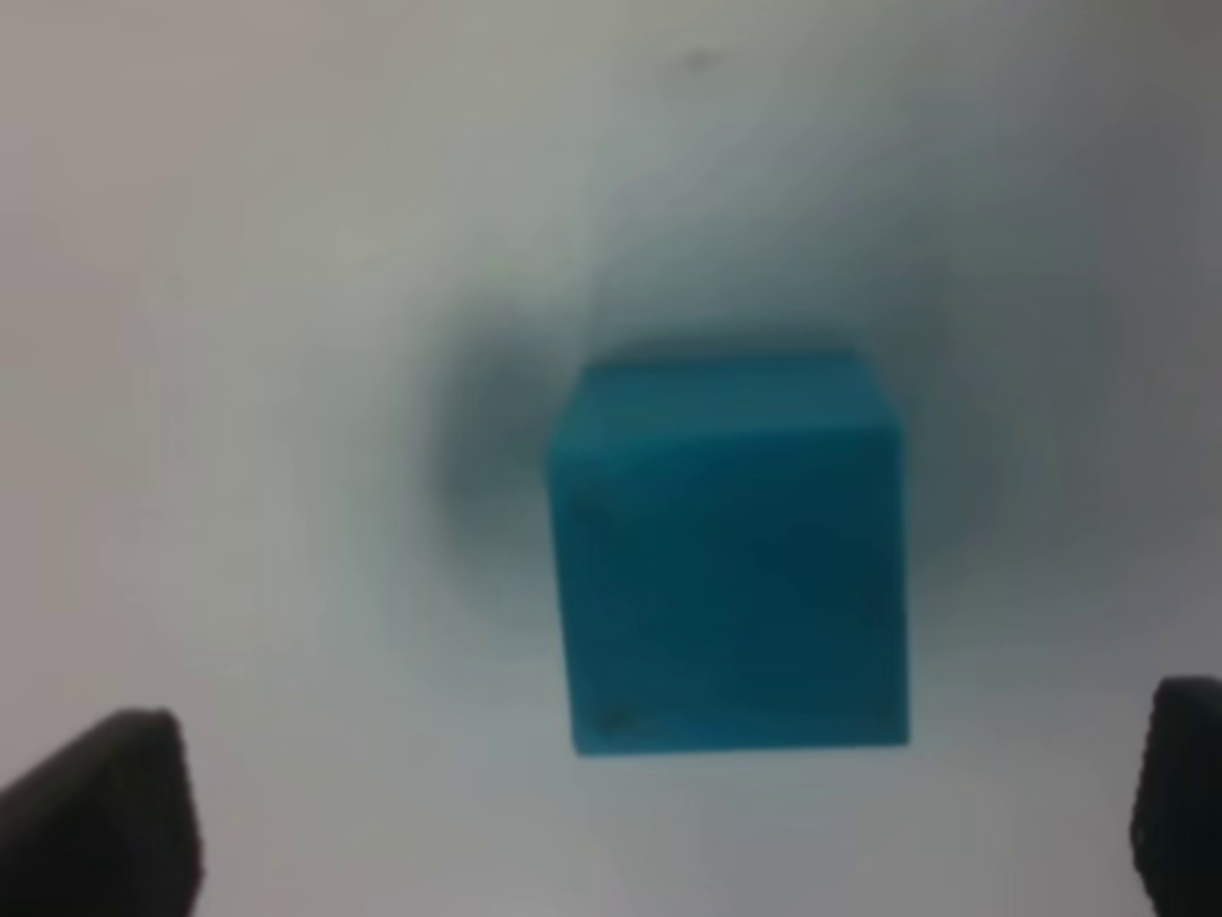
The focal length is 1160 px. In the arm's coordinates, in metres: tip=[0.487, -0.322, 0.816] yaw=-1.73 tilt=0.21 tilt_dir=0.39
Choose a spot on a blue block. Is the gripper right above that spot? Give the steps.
Blue block: at (728, 491)
Going straight down, the gripper lands at: (645, 701)
Error right in the image ≈ 0.008 m
Error up in the image ≈ 0.024 m
Image right, in the arm's axes = (cos(yaw), sin(yaw)) = (cos(-1.73), sin(-1.73)) = (-0.159, -0.987)
Image up, in the arm's axes = (-sin(yaw), cos(yaw)) = (0.987, -0.159)
Move = error right × image right + error up × image up = 0.008 × (-0.159, -0.987) + 0.024 × (0.987, -0.159) = (0.022, -0.012) m
Target = tip + move = (0.487, -0.322) + (0.022, -0.012) = (0.509, -0.334) m
Distance to move = √(0.022² + (-0.012)²) = 0.025 m
Lined up (within 0.02 m)? 0.025 ≥ 0.02, so no
